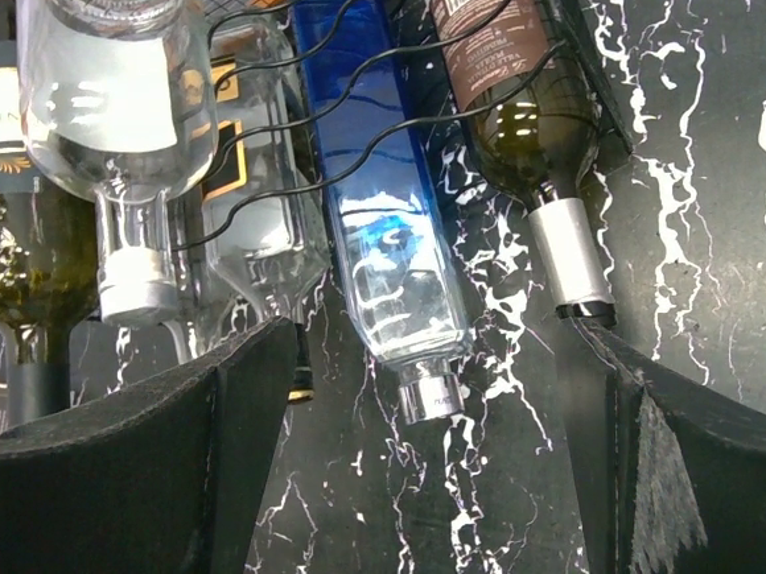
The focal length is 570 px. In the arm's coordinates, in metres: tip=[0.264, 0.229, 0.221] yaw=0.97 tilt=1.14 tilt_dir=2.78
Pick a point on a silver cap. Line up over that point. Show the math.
Silver cap: at (429, 396)
Where the gripper would land: (599, 358)
Error right in the picture ≈ -0.077 m
Error up in the picture ≈ -0.020 m
Picture right, in the arm's axes = (cos(yaw), sin(yaw)) = (cos(0.97), sin(0.97)) = (0.565, 0.825)
Picture up, in the arm's axes = (-sin(yaw), cos(yaw)) = (-0.825, 0.565)
Move = error right × picture right + error up × picture up = -0.077 × (0.565, 0.825) + (-0.020) × (-0.825, 0.565) = (-0.027, -0.075) m
Target = tip + move = (0.264, 0.229) + (-0.027, -0.075) = (0.237, 0.154) m
Length of the move = √((-0.027)² + (-0.075)²) = 0.080 m
Lined up already (within 0.02 m)? 0.080 ≥ 0.02, so no
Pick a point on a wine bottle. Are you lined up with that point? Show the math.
Wine bottle: at (531, 148)
Where the gripper would land: (599, 358)
Error right in the picture ≈ -0.012 m
Error up in the picture ≈ 0.104 m
Picture right, in the arm's axes = (cos(yaw), sin(yaw)) = (cos(0.97), sin(0.97)) = (0.565, 0.825)
Picture up, in the arm's axes = (-sin(yaw), cos(yaw)) = (-0.825, 0.565)
Move = error right × picture right + error up × picture up = -0.012 × (0.565, 0.825) + 0.104 × (-0.825, 0.565) = (-0.093, 0.049) m
Target = tip + move = (0.264, 0.229) + (-0.093, 0.049) = (0.171, 0.278) m
Length of the move = √((-0.093)² + 0.049²) = 0.105 m
Lined up (within 0.02 m)? 0.105 ≥ 0.02, so no
